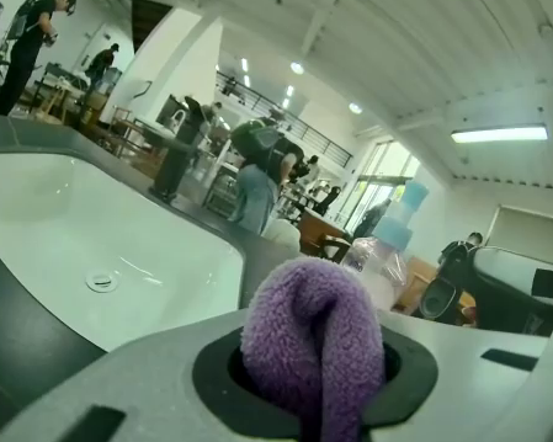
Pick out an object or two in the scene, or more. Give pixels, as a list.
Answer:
- dispenser (370, 260)
- cloth (317, 342)

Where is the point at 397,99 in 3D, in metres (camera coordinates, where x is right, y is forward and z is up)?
(1.771, 2.102, 1.845)

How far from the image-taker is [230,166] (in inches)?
91.01

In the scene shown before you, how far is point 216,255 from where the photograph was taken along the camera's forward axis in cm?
30.6

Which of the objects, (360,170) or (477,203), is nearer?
(477,203)

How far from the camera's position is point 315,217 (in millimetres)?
2520

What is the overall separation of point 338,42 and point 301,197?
107.71 inches

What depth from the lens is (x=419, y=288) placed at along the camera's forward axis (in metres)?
2.416

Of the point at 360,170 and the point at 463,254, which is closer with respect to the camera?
the point at 463,254

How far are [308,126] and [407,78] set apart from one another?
3420 millimetres

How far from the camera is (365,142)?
4864 millimetres

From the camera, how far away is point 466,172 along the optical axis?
8.190 ft

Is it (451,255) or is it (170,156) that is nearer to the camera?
(170,156)

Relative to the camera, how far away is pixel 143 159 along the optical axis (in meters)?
2.267

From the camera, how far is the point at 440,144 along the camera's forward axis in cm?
238.3

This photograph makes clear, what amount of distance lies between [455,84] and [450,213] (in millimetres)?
2620

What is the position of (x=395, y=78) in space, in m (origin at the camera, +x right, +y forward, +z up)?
(1.535, 1.755, 1.913)

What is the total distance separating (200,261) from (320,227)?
2.378 meters
